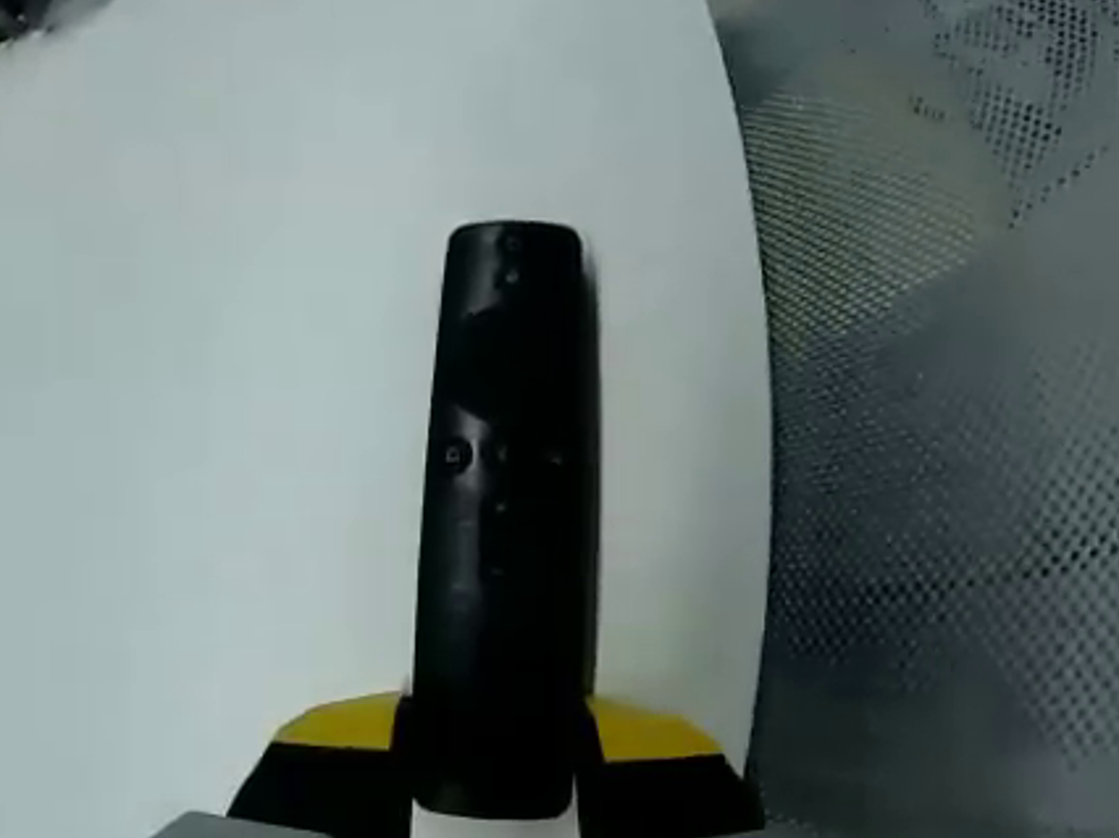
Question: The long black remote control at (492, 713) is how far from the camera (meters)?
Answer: 0.102 meters

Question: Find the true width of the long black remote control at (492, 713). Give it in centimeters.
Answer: 3.7 centimeters

